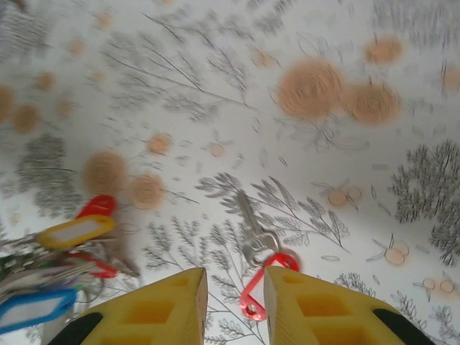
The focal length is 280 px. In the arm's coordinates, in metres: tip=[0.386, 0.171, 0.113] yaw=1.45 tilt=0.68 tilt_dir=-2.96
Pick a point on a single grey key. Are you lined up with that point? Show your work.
Single grey key: at (251, 228)
Spot straight below the gripper: (268, 254)
Gap right in the picture ~ -0.011 m
Gap up in the picture ~ 0.018 m
Picture right, in the arm's axes = (cos(yaw), sin(yaw)) = (cos(1.45), sin(1.45)) = (0.121, 0.993)
Picture up, in the arm's axes = (-sin(yaw), cos(yaw)) = (-0.993, 0.121)
Move = gap right * picture right + gap up * picture up = -0.011 * (0.121, 0.993) + 0.018 * (-0.993, 0.121) = (-0.019, -0.009) m
Goal = tip + move = (0.386, 0.171) + (-0.019, -0.009) = (0.367, 0.162) m
Distance to move = sqrt((-0.019)**2 + (-0.009)**2) = 0.021 m
Lined up (within 0.02 m)? 0.021 >= 0.02, so no
